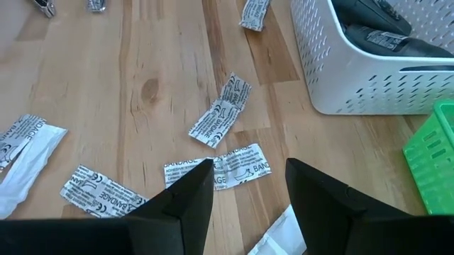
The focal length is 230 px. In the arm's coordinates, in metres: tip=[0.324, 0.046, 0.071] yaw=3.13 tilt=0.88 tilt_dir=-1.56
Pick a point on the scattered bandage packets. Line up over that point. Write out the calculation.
Scattered bandage packets: pixel (221, 113)
Going straight down, the gripper lands at: (246, 202)
Error right in the picture ≈ -0.021 m
Error up in the picture ≈ 0.080 m
Picture right, in the arm's axes = (cos(yaw), sin(yaw)) = (cos(3.13), sin(3.13)) = (-1.000, 0.012)
Picture up, in the arm's axes = (-sin(yaw), cos(yaw)) = (-0.012, -1.000)
Move = error right × picture right + error up × picture up = -0.021 × (-1.000, 0.012) + 0.080 × (-0.012, -1.000) = (0.020, -0.080) m
New position = tip + move = (0.324, 0.046) + (0.020, -0.080) = (0.344, -0.034) m
Distance to move = √(0.020² + (-0.080)²) = 0.082 m
Already lined up (within 0.02 m)? 0.082 ≥ 0.02, so no
